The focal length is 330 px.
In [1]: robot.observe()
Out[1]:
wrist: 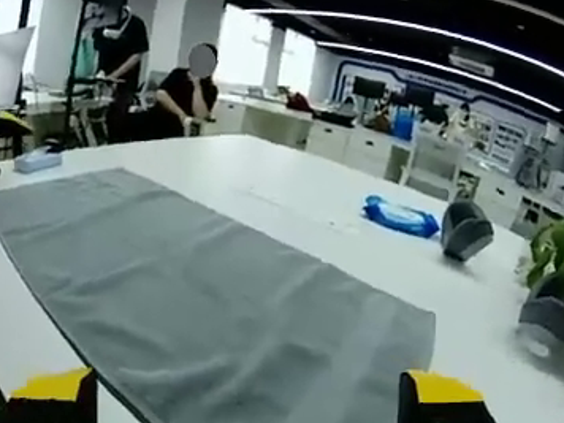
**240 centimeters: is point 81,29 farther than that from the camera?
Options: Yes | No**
No

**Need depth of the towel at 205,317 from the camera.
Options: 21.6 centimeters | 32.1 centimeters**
32.1 centimeters

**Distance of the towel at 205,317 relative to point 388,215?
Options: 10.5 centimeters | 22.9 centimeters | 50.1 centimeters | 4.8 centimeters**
50.1 centimeters

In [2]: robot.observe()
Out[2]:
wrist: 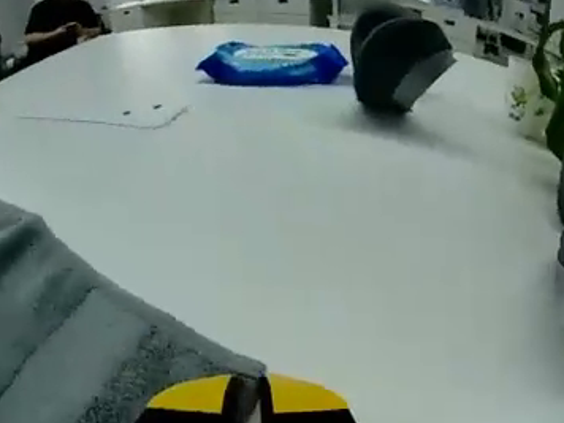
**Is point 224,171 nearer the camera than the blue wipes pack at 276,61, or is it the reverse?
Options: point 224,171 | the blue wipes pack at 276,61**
point 224,171

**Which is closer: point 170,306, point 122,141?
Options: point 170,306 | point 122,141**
point 170,306

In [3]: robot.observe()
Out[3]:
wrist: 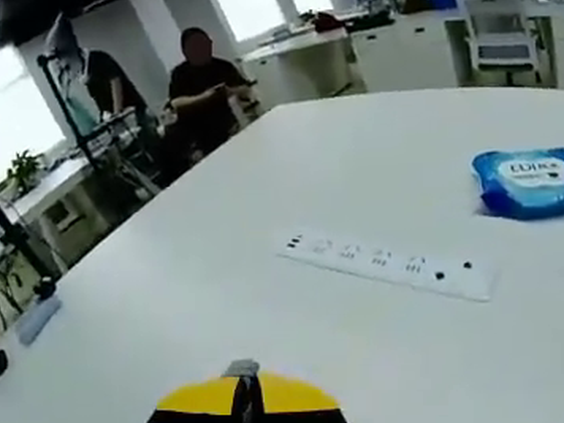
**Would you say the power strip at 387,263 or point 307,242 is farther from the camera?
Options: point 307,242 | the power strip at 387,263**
point 307,242

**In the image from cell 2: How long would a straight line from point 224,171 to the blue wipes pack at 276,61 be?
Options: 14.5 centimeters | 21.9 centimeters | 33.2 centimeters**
21.9 centimeters

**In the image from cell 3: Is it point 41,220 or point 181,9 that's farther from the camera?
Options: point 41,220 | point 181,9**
point 181,9

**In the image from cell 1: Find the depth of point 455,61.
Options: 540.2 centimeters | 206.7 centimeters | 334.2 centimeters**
540.2 centimeters

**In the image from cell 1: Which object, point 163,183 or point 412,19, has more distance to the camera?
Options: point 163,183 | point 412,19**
point 412,19

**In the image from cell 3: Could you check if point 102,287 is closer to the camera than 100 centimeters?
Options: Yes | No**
Yes

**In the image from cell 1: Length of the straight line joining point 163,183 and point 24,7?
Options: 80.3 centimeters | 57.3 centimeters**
80.3 centimeters

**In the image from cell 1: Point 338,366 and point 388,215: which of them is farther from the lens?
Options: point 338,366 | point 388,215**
point 388,215

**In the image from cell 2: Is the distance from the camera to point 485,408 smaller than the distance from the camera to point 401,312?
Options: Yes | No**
Yes

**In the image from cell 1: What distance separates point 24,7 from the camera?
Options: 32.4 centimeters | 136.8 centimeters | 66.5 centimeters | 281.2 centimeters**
66.5 centimeters

